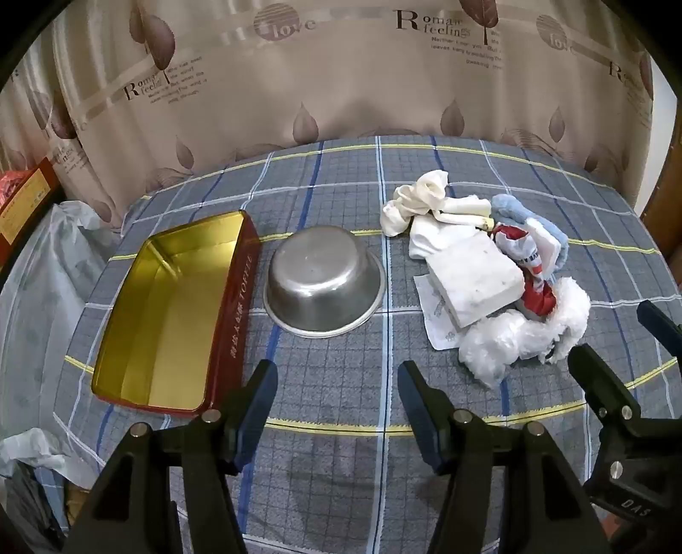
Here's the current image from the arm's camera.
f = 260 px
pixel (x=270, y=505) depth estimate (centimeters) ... 15
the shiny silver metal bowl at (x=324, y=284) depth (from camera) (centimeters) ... 22
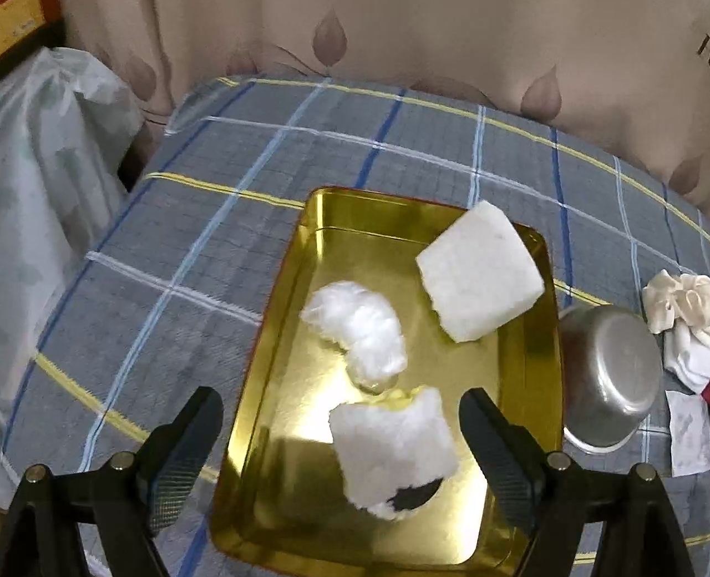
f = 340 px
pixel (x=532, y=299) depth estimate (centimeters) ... 19
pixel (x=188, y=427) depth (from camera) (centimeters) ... 8
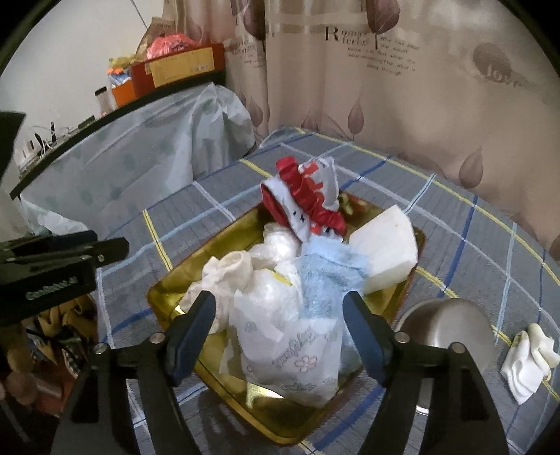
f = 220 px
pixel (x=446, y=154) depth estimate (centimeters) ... 30
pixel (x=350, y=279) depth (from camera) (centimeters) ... 16
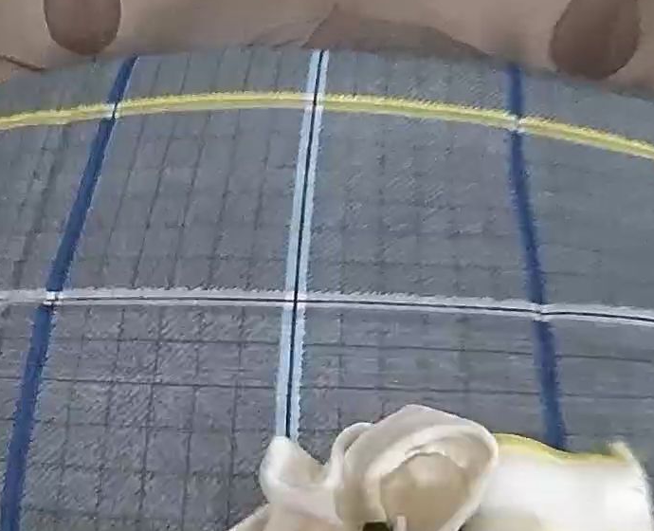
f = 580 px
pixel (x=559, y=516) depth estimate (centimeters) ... 15
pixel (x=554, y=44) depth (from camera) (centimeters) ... 30
